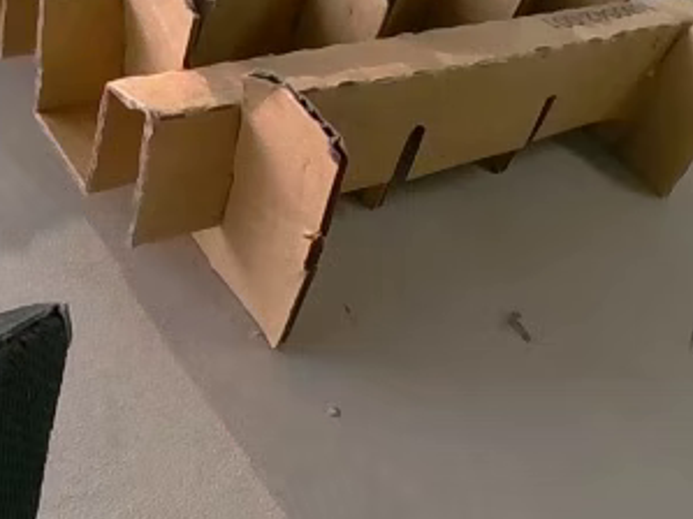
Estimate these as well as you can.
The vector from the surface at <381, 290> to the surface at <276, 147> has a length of 48 millimetres.
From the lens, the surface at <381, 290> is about 195 millimetres away.
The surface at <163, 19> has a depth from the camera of 178 millimetres.
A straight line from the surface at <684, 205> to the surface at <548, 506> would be 126 millimetres long.
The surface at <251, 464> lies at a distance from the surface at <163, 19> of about 88 millimetres.
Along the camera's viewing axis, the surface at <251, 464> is 154 millimetres out.
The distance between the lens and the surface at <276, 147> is 159 millimetres.
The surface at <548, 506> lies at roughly 169 millimetres from the camera.
